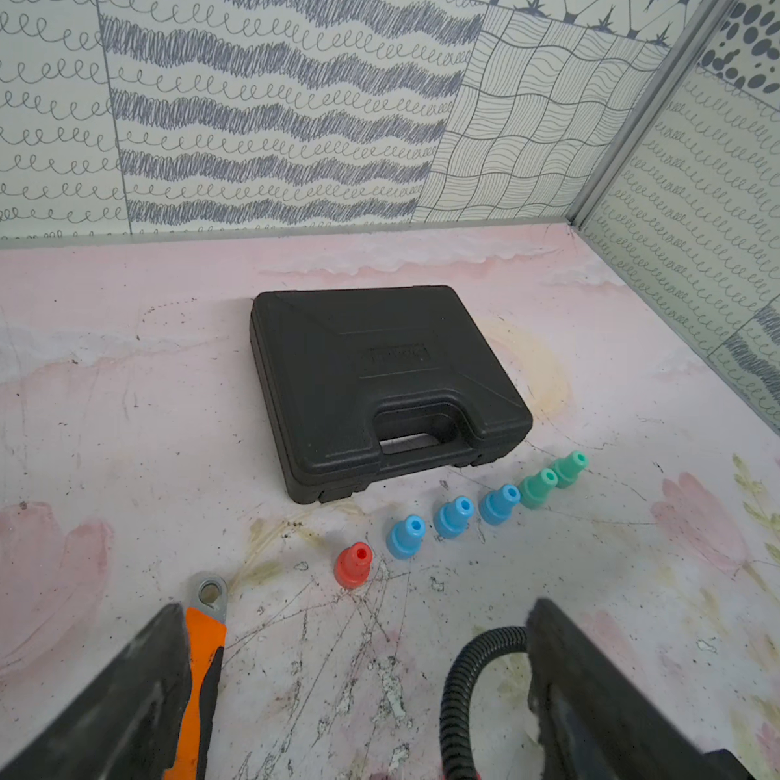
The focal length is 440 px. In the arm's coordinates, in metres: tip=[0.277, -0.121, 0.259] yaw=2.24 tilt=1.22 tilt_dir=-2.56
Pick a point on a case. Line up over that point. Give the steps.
Case: pixel (377, 364)
Where the gripper would land: (269, 744)
Gap right in the image ≈ 0.058 m
Gap up in the image ≈ 0.249 m
Image right, in the arm's axes = (cos(yaw), sin(yaw)) = (cos(2.24), sin(2.24)) = (-0.620, 0.784)
Image up, in the arm's axes = (-sin(yaw), cos(yaw)) = (-0.784, -0.620)
Move = gap right · image right + gap up · image up = 0.058 · (-0.620, 0.784) + 0.249 · (-0.784, -0.620) = (-0.231, -0.109) m
Goal = tip + move = (0.277, -0.121) + (-0.231, -0.109) = (0.046, -0.230) m
Distance to move = √((-0.231)² + (-0.109)²) = 0.255 m
Already lined up (within 0.02 m)? 0.255 ≥ 0.02, so no
